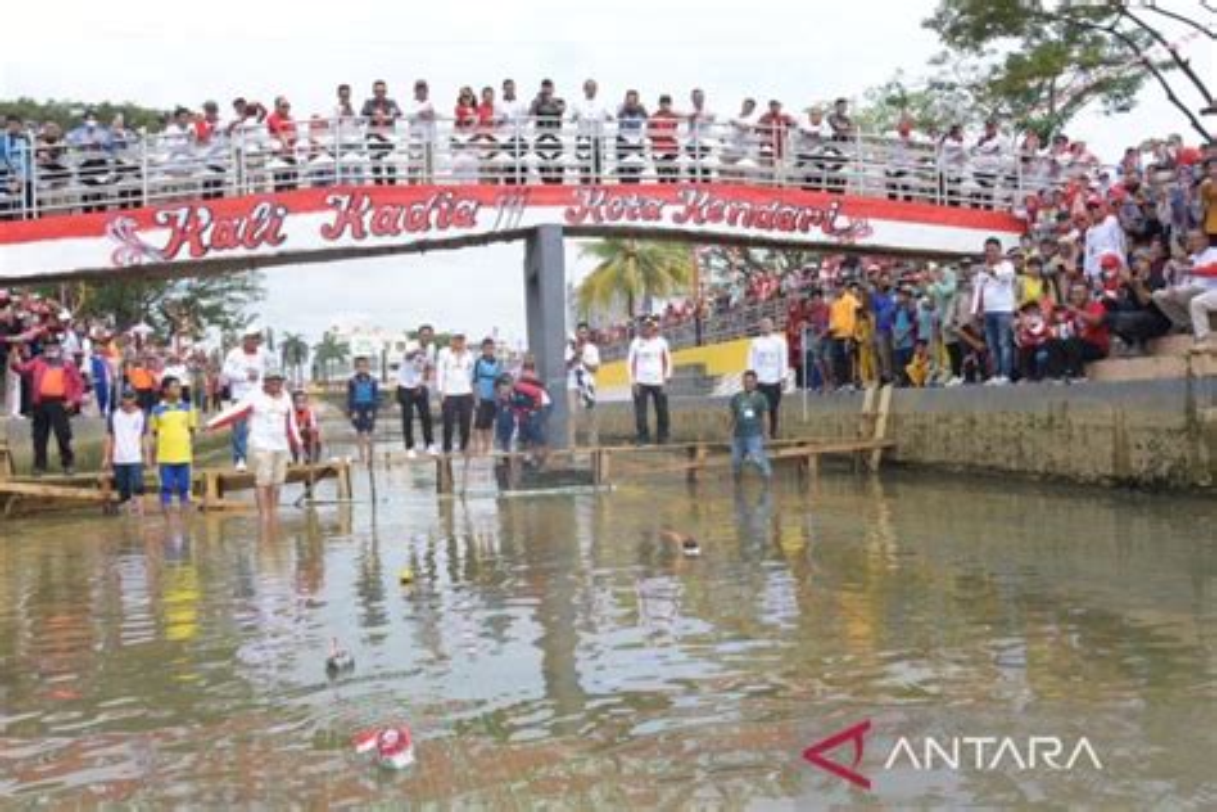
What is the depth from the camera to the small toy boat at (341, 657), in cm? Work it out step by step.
Opposite edges: (335, 638), (335, 676)
Real size across the line of sight ~ 18.1 cm
Apparent size = 676 - 638 = 38 px
Focal length ~ 1410 px
Distance from the camera = focal length * real size / apparent size = 1410 * 18.1 / 38 = 671.6 cm
